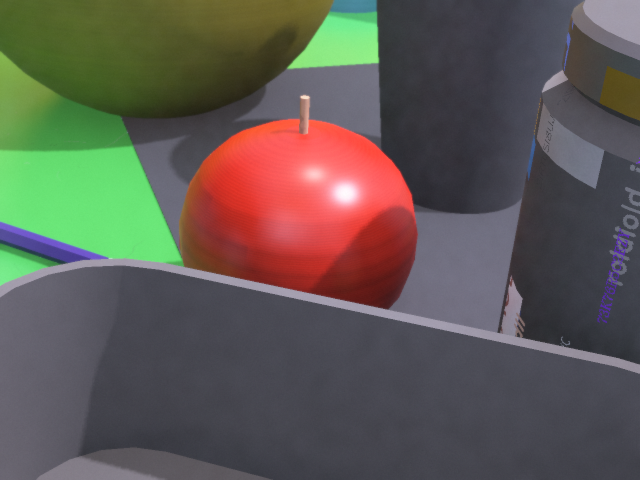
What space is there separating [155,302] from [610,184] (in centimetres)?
9.9

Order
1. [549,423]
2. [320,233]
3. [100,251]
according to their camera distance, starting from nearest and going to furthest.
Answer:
1. [549,423]
2. [320,233]
3. [100,251]

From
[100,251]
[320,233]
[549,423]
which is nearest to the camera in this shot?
[549,423]

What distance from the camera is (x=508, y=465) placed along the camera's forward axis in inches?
7.48

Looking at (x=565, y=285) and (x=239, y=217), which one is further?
(x=239, y=217)

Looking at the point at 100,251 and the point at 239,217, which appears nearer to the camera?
the point at 239,217

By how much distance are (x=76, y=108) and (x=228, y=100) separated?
75 mm

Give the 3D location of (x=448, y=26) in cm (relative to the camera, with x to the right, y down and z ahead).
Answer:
(4.4, -7.3, 30.4)

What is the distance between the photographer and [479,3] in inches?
11.65

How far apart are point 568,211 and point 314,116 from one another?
9.86 inches

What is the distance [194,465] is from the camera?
21.5cm

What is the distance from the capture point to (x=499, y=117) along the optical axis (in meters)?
0.321

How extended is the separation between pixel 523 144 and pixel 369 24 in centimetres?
26.0

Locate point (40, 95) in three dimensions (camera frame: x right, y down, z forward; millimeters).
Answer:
(-135, -70, 431)

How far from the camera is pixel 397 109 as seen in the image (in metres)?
0.335

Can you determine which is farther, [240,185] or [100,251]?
[100,251]

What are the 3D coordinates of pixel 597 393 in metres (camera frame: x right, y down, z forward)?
(0.055, 0.030, 0.175)

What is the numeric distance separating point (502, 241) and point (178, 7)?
0.494 ft

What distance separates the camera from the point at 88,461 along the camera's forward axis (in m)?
0.215

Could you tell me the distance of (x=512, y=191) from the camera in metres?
0.347

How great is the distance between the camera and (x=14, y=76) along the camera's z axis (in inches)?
17.81

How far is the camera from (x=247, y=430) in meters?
0.208
